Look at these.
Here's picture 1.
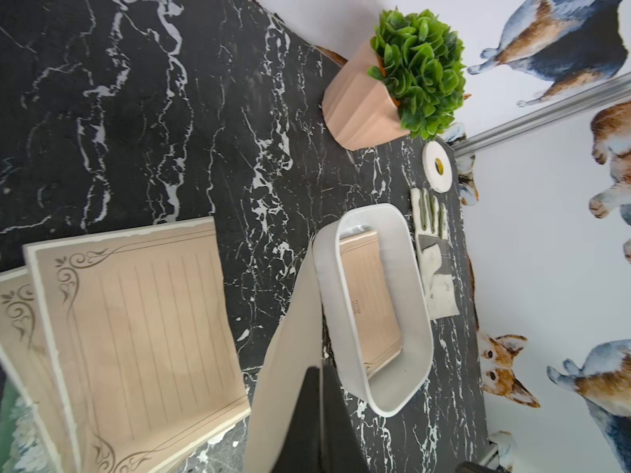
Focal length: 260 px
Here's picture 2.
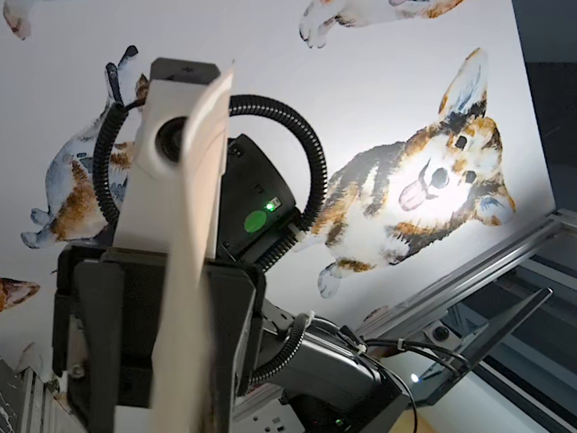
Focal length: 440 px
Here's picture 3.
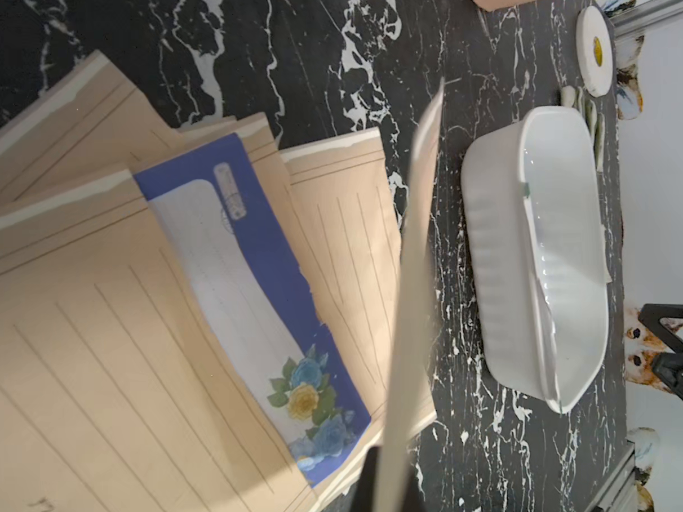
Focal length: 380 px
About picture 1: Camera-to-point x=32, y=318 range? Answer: About 19cm
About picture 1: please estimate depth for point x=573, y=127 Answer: About 59cm
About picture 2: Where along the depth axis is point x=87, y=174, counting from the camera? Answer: About 60cm
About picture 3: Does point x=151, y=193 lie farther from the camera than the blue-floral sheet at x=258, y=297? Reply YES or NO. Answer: NO
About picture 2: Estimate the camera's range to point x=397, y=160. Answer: About 82cm
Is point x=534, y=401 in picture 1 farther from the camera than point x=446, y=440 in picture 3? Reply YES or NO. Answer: YES
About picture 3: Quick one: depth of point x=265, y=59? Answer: About 21cm
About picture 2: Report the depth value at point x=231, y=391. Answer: About 15cm
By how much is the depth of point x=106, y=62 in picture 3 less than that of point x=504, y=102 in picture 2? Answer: 71cm
